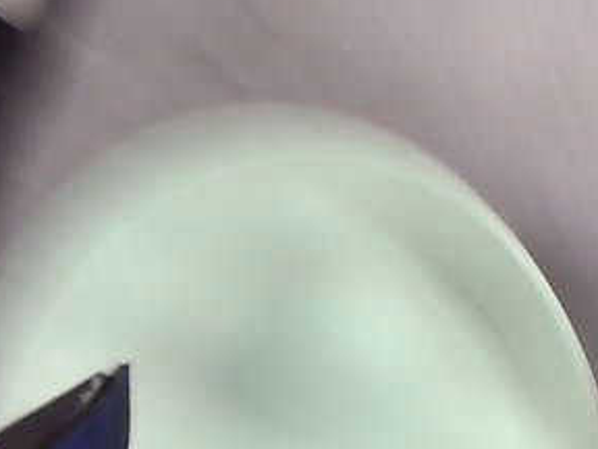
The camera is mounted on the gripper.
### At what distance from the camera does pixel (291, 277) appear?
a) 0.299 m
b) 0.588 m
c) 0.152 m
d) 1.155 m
a

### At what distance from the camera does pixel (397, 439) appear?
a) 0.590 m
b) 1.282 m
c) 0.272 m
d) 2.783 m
c

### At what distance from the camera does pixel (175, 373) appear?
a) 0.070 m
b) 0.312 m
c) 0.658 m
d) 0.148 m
b

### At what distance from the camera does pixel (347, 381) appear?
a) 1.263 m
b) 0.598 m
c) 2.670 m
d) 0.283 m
d

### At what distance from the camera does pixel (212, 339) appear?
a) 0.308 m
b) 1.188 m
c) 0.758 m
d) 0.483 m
a

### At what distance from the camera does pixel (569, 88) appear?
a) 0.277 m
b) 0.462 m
a

